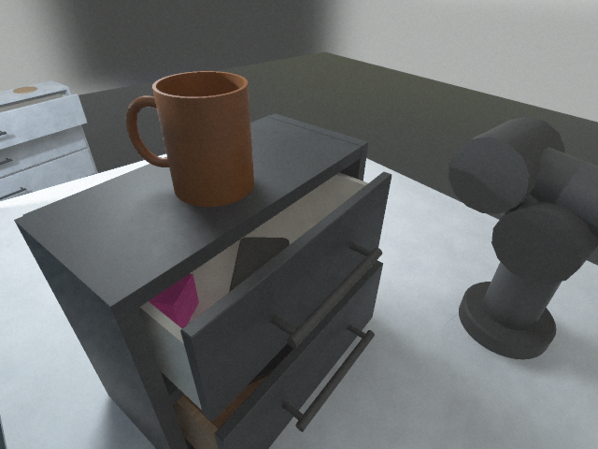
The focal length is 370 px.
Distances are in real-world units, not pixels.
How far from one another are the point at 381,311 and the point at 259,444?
12.00 inches

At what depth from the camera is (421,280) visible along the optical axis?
69.6cm

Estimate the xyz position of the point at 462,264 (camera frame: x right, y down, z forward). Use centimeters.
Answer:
(32.4, 7.9, 73.3)

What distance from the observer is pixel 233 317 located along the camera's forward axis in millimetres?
289

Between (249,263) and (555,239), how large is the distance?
0.376 meters

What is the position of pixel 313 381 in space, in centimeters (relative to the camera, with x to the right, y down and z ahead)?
(1.9, 20.2, 47.8)

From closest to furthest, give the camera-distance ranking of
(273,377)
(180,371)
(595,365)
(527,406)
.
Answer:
(180,371) < (273,377) < (527,406) < (595,365)

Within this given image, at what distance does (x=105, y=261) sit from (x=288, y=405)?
10.10 inches

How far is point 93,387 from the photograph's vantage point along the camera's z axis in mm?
515

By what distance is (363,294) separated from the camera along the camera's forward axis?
50.7cm

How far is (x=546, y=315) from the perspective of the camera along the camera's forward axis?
0.587 m

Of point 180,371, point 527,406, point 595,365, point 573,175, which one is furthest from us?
point 595,365

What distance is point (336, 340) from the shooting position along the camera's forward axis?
491 millimetres

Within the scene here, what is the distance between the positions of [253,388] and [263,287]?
254 millimetres

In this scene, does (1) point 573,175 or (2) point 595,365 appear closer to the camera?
(1) point 573,175

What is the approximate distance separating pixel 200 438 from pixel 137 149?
1.009 ft

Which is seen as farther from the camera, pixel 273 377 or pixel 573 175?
pixel 573 175

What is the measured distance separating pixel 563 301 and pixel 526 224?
0.989ft

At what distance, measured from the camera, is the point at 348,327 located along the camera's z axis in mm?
506

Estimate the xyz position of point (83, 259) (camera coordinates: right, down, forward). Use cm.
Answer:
(-16.9, 2.8, 29.1)

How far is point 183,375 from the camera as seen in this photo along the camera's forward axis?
32.1 cm

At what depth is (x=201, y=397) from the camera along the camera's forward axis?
0.310m

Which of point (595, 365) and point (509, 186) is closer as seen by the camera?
point (509, 186)
